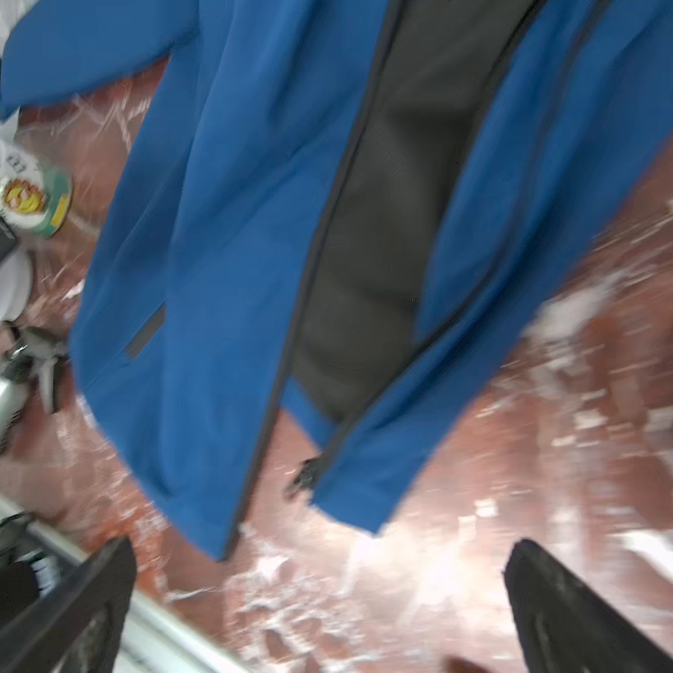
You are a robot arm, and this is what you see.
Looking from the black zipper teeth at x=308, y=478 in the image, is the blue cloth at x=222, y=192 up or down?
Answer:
up
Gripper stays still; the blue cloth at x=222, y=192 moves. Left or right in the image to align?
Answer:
right
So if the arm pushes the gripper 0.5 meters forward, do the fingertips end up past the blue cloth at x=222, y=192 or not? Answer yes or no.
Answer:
Yes.
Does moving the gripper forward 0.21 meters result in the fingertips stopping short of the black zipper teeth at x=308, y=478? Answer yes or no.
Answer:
No.
